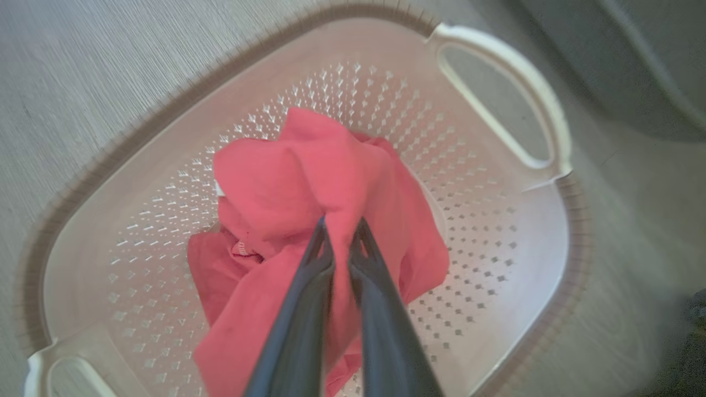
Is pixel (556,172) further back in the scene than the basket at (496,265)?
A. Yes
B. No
B
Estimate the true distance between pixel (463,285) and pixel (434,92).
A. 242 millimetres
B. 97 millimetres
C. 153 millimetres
C
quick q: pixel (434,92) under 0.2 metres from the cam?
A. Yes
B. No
A
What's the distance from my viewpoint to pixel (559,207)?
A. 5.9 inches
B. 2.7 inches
A
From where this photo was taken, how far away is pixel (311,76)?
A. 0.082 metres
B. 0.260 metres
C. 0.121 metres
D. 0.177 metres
D
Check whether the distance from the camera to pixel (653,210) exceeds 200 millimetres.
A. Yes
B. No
A
